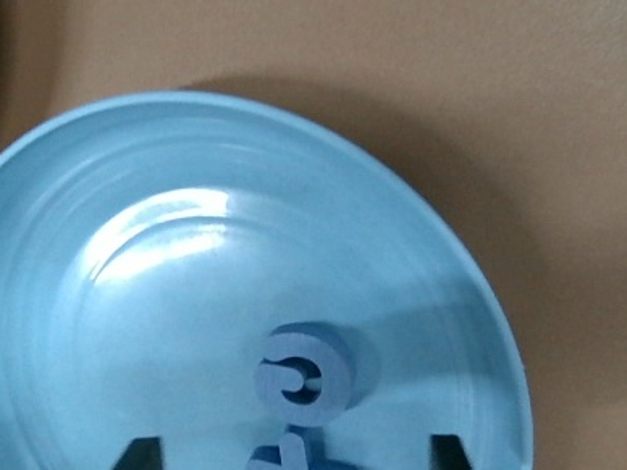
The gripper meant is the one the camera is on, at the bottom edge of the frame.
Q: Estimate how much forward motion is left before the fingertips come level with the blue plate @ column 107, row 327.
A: about 5.6 cm
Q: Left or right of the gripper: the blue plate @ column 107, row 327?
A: left
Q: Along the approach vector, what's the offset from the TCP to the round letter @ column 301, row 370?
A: about 3.1 cm
